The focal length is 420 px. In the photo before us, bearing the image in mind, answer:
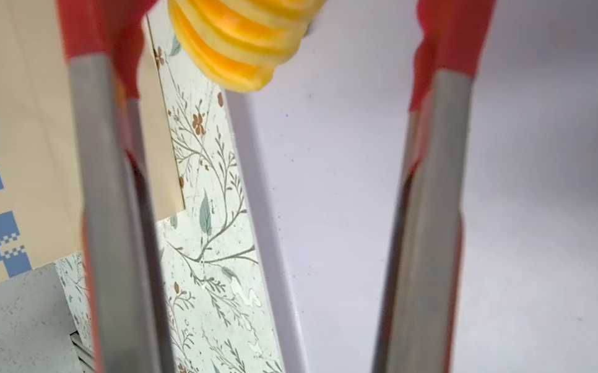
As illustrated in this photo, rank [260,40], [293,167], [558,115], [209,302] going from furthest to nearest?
[209,302], [293,167], [260,40], [558,115]

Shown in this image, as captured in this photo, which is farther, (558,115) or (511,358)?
(511,358)

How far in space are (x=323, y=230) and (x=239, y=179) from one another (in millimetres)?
66

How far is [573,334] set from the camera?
0.433 feet

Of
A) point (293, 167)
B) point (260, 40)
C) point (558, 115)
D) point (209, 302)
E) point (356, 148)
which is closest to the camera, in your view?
point (558, 115)

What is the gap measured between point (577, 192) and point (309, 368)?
16.2 cm

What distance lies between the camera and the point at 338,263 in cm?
19.5

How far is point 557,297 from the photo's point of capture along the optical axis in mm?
133

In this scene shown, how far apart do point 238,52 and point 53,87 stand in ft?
0.46

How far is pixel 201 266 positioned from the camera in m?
0.30

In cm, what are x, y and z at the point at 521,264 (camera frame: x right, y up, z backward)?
(7.2, -2.5, -13.8)

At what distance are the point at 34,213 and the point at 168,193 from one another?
0.272ft

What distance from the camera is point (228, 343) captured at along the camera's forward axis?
30.1 cm

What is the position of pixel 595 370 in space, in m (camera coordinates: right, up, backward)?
(0.092, -0.054, -0.130)

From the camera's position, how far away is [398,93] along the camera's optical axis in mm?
154

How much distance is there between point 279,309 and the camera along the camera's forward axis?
0.23 metres

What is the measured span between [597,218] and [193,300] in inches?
10.83

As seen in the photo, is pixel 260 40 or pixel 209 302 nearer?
pixel 260 40

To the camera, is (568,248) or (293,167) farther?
(293,167)

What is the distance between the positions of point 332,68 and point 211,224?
0.467 feet

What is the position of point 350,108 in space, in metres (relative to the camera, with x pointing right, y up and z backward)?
(0.019, 0.028, -0.169)

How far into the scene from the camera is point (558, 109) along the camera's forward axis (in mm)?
122

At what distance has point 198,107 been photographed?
0.25 meters
